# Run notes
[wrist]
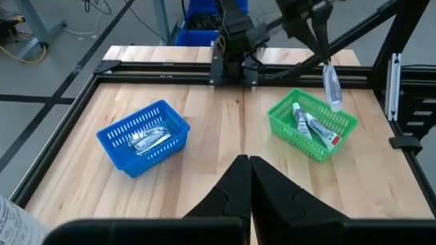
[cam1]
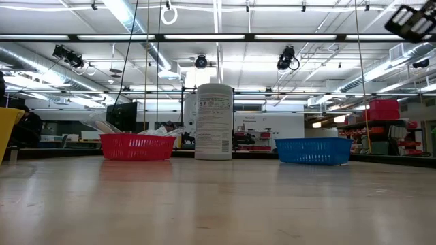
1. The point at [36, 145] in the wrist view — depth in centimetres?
169.0
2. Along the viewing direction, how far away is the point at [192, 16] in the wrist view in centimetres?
230.1
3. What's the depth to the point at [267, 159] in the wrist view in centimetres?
52.3
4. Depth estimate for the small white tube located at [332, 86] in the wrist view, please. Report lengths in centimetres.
39.3
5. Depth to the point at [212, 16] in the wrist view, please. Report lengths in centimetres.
231.1
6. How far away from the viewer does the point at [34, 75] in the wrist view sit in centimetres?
221.4
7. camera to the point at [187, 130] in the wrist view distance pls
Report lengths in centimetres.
51.3
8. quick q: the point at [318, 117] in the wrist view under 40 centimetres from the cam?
No
